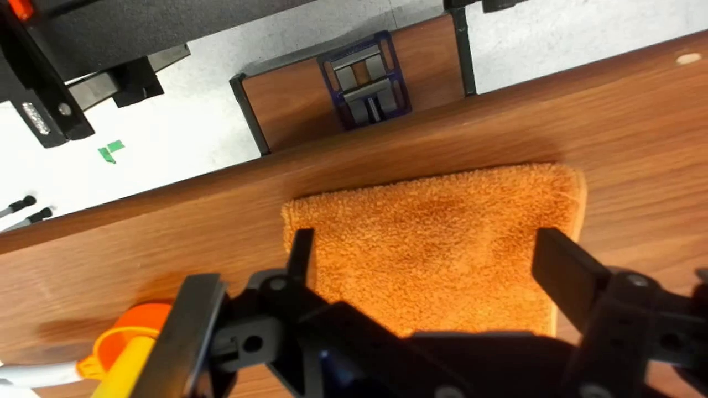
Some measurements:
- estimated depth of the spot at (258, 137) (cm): 102.1
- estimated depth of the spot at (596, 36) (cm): 106.2
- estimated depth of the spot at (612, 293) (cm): 11.0
